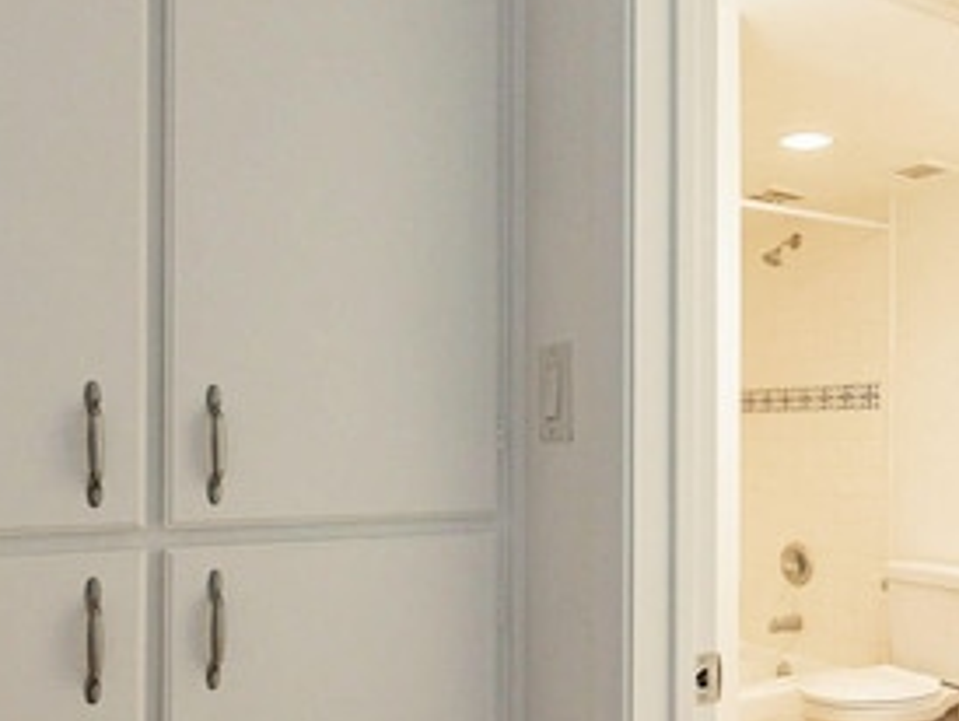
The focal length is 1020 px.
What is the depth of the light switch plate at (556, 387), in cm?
138.1
